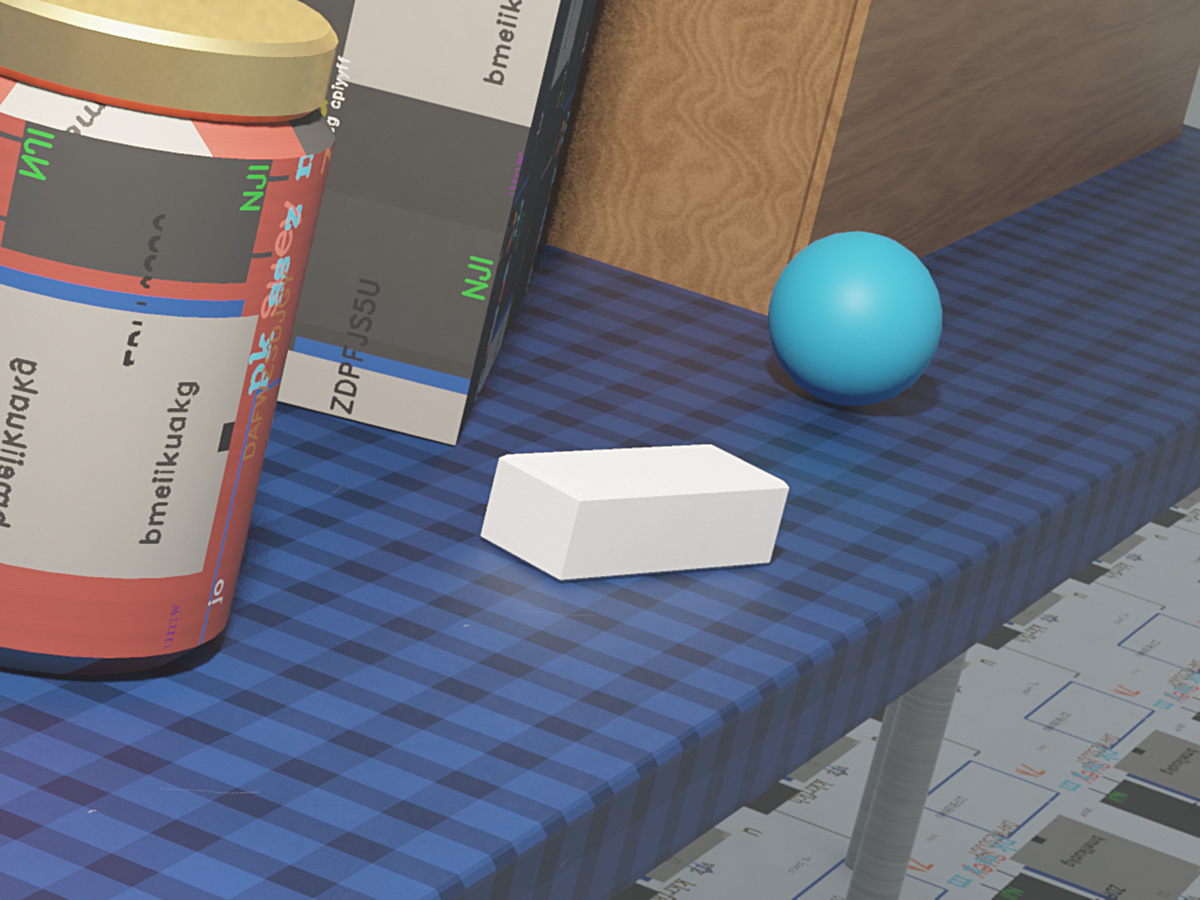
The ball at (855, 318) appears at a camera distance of 1043 millimetres.
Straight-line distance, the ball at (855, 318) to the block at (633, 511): 185 millimetres.
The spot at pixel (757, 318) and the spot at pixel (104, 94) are 453 millimetres apart.
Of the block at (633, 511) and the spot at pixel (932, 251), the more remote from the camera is the spot at pixel (932, 251).
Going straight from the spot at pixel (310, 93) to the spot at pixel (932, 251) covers 572 millimetres.
